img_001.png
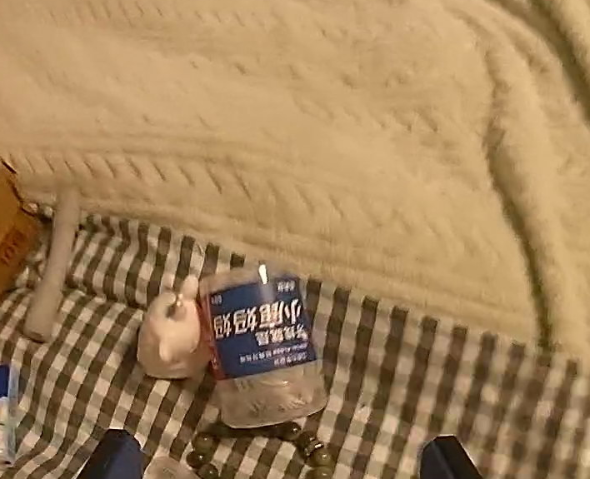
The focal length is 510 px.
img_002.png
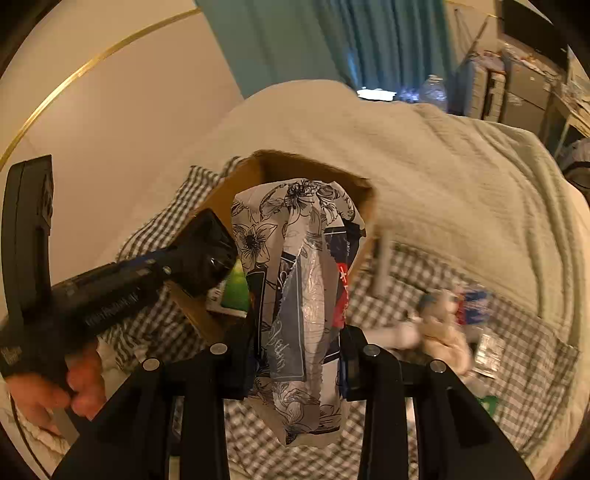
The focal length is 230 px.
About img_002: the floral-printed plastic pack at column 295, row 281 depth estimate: 3.2 inches.
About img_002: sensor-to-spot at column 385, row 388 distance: 2.2 inches.
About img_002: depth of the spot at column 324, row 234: 3.4 inches.
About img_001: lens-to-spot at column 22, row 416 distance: 11.3 inches.
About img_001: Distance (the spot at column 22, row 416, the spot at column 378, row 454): 9.1 inches.
